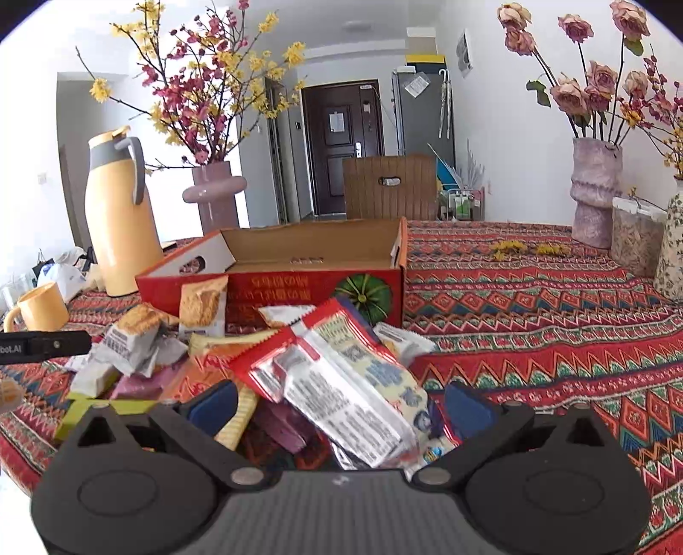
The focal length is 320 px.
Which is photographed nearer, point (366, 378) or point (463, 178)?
point (366, 378)

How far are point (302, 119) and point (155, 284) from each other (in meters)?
4.662

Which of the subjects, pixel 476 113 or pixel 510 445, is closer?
pixel 510 445

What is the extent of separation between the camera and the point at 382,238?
48.8cm

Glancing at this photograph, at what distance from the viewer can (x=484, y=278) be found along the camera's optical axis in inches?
16.12

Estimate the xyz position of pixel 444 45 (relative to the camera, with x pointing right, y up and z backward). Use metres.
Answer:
(1.006, 2.584, -2.199)

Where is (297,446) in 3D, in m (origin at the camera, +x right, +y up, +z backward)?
(-0.029, -0.088, -0.187)

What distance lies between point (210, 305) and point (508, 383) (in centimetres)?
27.9

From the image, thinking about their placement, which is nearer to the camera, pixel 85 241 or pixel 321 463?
pixel 321 463

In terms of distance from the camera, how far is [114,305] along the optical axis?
0.455 metres

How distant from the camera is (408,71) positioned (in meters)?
2.410

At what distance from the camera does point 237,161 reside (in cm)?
264.3

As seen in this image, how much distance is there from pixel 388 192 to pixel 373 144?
12.213 feet

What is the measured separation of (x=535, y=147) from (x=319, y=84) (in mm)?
3960

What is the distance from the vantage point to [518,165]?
1244mm

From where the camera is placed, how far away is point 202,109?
464 millimetres

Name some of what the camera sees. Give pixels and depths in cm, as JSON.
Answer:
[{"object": "red-and-silver packet", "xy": [337, 384], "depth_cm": 17.5}, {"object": "table", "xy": [533, 307], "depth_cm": 32.5}]

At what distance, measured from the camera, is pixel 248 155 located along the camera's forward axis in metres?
2.793
